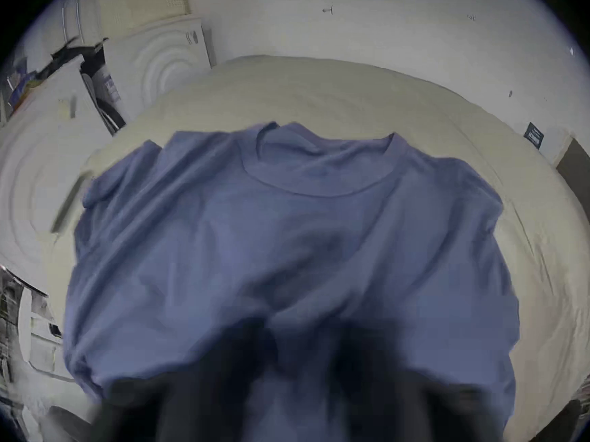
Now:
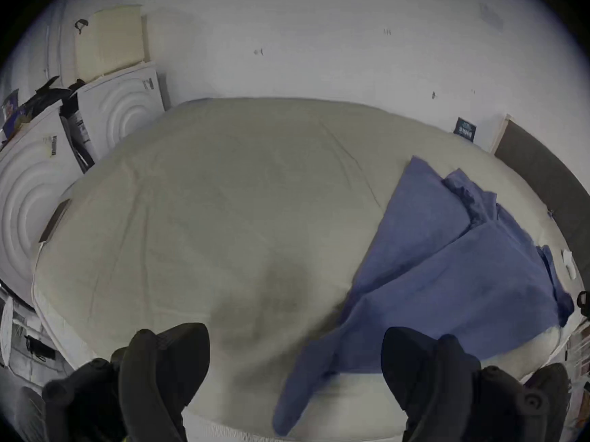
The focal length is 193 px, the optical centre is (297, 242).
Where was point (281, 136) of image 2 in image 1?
[404, 110]
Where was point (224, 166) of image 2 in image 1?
[356, 138]
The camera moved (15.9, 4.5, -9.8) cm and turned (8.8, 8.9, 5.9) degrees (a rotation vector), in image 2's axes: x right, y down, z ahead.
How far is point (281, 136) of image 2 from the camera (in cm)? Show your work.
Match in image 1: (404, 110)
Lens distortion: too large to triangulate
Depth by eye ≈ 41.1 cm
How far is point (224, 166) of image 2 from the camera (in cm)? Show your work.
Match in image 1: (356, 138)
Lens distortion: too large to triangulate
Depth by eye ≈ 32.0 cm
